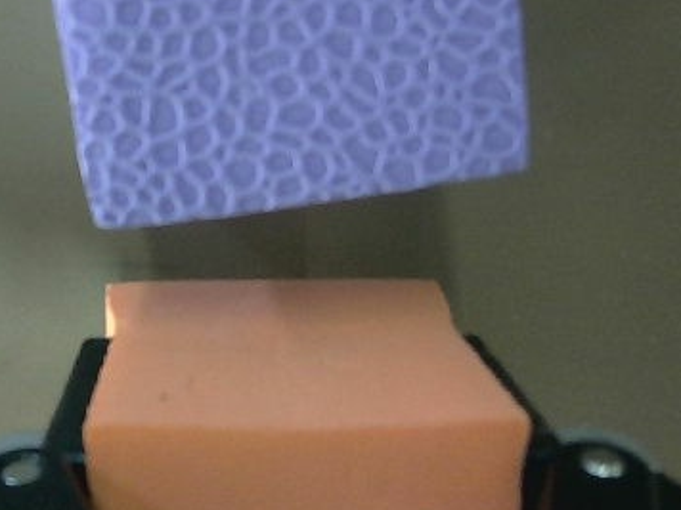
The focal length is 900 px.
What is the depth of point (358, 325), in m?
0.140
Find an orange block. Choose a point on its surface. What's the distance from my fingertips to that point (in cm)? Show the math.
Where the fingertips would meet: at (284, 380), depth ~ 15.9 cm
Orange block: at (305, 451), depth ~ 11.3 cm
Ahead = object depth - fingertip depth = 11.3 - 15.9 = -4.6 cm
Right of the fingertips ~ -0.1 cm
Down from the fingertips ~ -0.2 cm
Distance = sqrt(ahead**2 + right**2 + down**2) = sqrt((-4.6)**2 + (-0.1)**2 + (-0.2)**2) = 4.6 cm
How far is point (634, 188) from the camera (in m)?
0.183
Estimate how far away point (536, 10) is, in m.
0.176
